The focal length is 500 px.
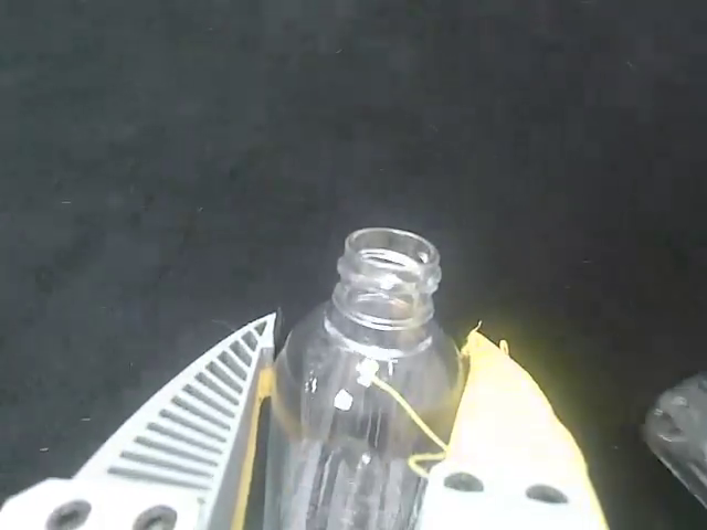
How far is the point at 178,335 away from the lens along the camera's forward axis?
0.203 meters

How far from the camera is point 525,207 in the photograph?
204 millimetres

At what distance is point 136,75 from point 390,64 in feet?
0.344

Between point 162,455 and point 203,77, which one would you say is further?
point 203,77

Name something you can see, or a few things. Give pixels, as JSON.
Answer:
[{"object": "clear held bottle", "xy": [387, 271]}]

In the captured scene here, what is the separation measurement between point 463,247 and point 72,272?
0.159 meters

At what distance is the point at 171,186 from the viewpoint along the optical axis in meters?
0.206

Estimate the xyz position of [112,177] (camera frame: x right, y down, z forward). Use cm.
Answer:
(-9.4, -3.3, 20.6)

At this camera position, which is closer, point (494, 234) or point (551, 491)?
point (551, 491)

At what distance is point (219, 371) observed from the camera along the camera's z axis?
108 mm

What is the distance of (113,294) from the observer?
0.671ft

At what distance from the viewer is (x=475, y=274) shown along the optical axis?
0.203 metres

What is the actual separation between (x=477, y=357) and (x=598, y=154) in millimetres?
130

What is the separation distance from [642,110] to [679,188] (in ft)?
0.114

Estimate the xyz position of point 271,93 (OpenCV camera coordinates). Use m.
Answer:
(-0.029, -0.068, 0.207)

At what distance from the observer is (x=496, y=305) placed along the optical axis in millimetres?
202

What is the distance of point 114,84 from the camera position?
208 millimetres

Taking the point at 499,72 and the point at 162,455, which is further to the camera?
the point at 499,72
